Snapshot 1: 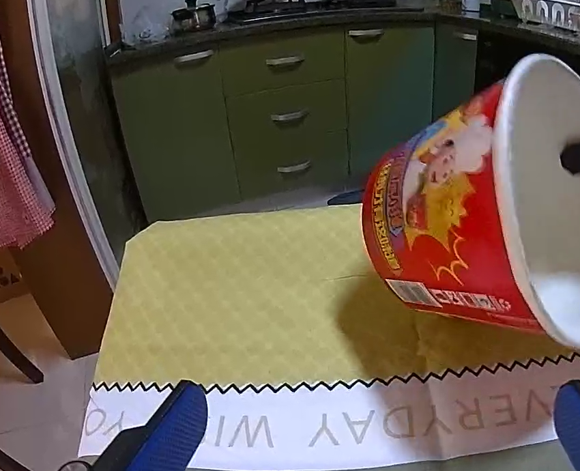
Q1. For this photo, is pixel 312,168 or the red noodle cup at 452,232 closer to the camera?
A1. the red noodle cup at 452,232

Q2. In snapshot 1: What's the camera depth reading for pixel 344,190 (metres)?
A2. 1.833 m

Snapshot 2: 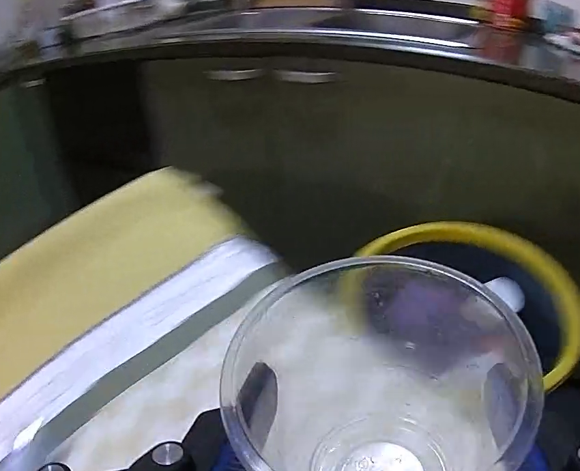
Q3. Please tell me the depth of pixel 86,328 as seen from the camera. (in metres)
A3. 0.314 m

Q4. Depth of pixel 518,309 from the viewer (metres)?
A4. 0.415 m

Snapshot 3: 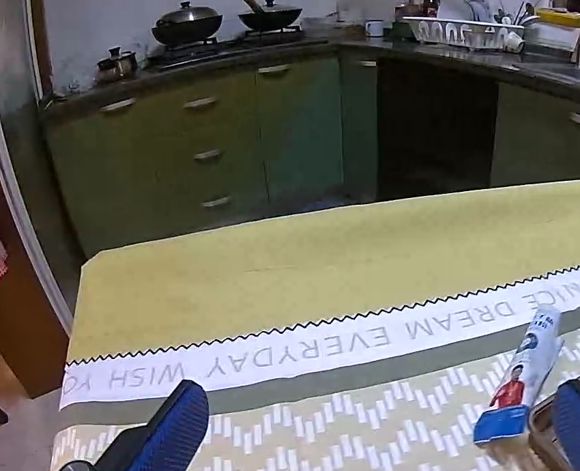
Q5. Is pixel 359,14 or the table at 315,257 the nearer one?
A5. the table at 315,257

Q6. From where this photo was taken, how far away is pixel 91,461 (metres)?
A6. 0.244 m

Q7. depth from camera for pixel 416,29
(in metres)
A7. 1.624 m

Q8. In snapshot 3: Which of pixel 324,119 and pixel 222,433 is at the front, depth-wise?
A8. pixel 222,433

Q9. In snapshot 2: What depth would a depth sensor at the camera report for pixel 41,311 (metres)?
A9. 0.330 m

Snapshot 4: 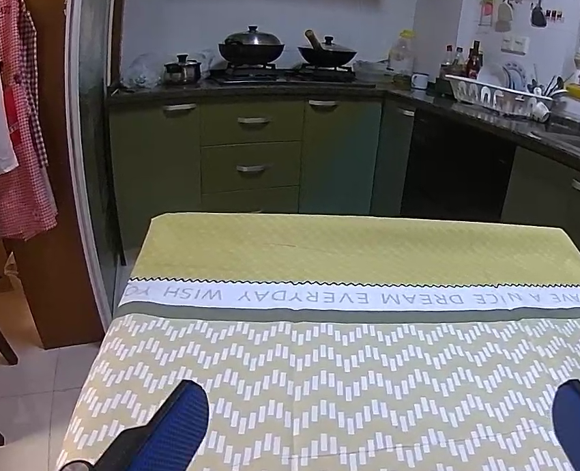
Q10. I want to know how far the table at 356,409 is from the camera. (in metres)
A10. 0.315 m

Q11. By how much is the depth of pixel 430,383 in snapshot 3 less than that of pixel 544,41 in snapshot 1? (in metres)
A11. 0.730 m

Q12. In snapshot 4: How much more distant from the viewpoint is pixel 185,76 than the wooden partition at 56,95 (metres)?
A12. 0.806 m

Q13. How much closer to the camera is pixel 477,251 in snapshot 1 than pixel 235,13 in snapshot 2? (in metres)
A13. 1.100 m

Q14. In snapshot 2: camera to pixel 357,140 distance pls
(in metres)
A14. 0.835 m

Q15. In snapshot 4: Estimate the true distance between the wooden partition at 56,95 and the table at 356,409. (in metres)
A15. 1.181 m

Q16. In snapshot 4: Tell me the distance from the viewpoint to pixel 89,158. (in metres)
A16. 1.345 m

